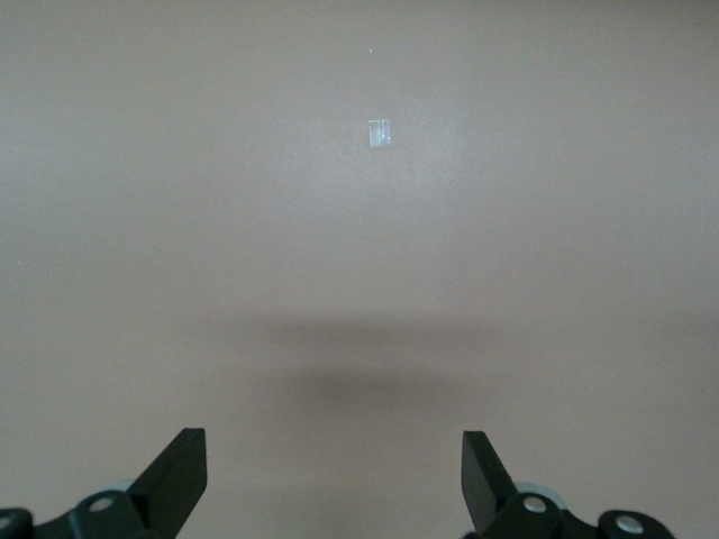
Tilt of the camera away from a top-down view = 8 degrees
